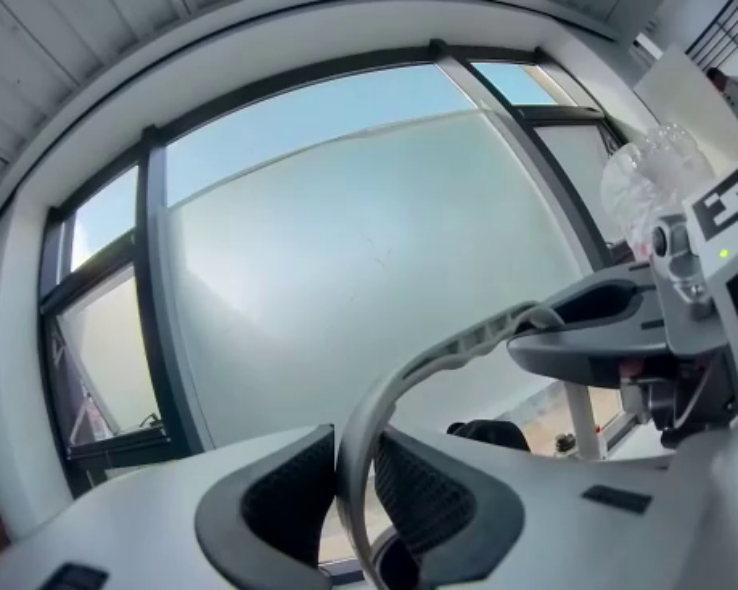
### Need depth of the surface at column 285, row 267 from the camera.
It's about 802 mm away.

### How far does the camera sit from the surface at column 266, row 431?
The depth is 685 mm.

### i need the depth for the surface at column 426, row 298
Roughly 800 mm.

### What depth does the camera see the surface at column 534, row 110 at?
I'd estimate 945 mm.

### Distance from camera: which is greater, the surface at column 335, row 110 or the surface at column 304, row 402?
The surface at column 335, row 110, I'd say.

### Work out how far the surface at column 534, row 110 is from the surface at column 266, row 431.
I'd say 1839 mm.

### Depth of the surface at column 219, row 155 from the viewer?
About 913 mm.

